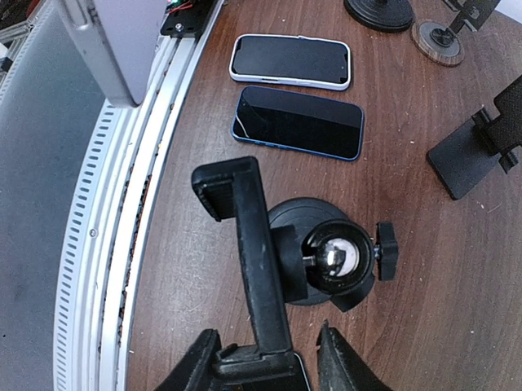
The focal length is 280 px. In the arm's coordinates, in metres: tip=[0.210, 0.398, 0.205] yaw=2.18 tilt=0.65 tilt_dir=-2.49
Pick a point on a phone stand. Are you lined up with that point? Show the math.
Phone stand: pixel (468, 154)
Where the gripper would land, going straight down: (269, 341)
Gap right in the image ≈ 0.248 m
Gap up in the image ≈ 0.142 m
Image right, in the arm's axes = (cos(yaw), sin(yaw)) = (cos(2.18), sin(2.18)) = (-0.572, 0.820)
Image up, in the arm's axes = (-sin(yaw), cos(yaw)) = (-0.820, -0.572)
Move = gap right × image right + gap up × image up = 0.248 × (-0.572, 0.820) + 0.142 × (-0.820, -0.572) = (-0.258, 0.122) m
Target = tip + move = (0.210, 0.398) + (-0.258, 0.122) = (-0.048, 0.520) m
Distance to move = √((-0.258)² + 0.122²) = 0.285 m
Lined up (within 0.02 m)? 0.285 ≥ 0.02, so no
